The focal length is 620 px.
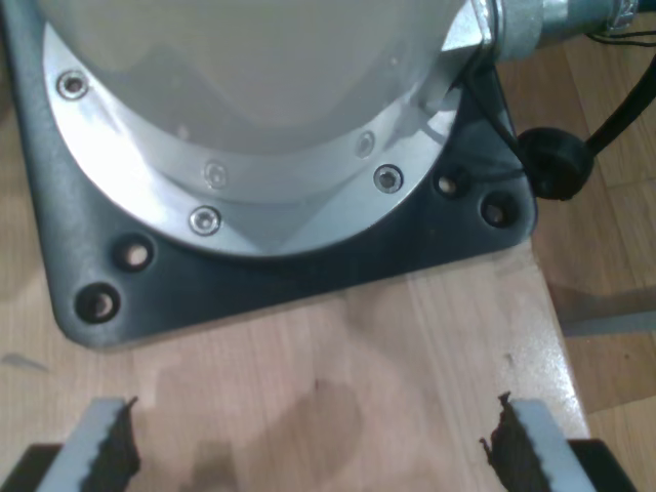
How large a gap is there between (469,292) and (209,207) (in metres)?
0.085

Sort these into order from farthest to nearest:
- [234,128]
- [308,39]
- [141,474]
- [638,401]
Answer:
[638,401], [141,474], [234,128], [308,39]

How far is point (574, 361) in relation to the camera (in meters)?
1.005

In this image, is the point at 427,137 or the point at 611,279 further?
the point at 611,279

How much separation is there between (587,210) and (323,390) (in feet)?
3.165

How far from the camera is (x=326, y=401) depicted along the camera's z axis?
0.614ft

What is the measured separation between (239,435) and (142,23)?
0.124m

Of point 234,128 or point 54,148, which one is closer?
point 234,128

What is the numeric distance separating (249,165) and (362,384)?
0.254 ft

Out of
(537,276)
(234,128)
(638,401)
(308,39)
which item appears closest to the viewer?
(308,39)

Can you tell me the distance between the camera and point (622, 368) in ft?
3.315

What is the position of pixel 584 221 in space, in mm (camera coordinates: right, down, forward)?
(422, -47, 1041)

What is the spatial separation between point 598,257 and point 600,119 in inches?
9.19

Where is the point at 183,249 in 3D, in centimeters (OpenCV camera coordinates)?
(-4.3, 0.0, 18.4)

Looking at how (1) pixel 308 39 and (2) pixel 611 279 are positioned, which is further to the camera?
(2) pixel 611 279

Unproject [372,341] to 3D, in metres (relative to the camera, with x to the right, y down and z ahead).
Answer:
(0.013, 0.028, 0.192)

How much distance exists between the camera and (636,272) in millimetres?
1037

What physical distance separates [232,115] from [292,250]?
0.065 m

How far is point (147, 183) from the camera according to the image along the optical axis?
0.175 metres

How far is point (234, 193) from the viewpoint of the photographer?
173 millimetres

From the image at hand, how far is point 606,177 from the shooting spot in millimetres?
1056

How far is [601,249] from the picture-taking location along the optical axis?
103.6 centimetres

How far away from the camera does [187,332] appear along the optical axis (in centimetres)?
18.6
